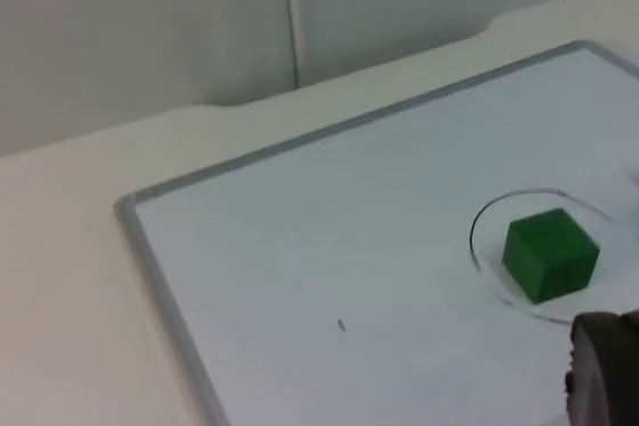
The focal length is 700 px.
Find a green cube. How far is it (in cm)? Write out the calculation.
Pixel: (550, 255)
Edges: (506, 268), (592, 240)
Apparent span = √((592 - 506)² + (268 - 240)²) = 90 px
True span ≈ 7.4 cm
Depth = focal length × true span / apparent span = 700 × 7.4 / 90 = 57.6 cm
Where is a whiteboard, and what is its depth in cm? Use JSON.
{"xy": [329, 306], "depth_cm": 56.5}
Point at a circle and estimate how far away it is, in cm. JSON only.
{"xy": [626, 283], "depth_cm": 57.5}
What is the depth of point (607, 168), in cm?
68.9
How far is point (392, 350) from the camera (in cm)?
53.0
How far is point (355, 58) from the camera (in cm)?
89.7
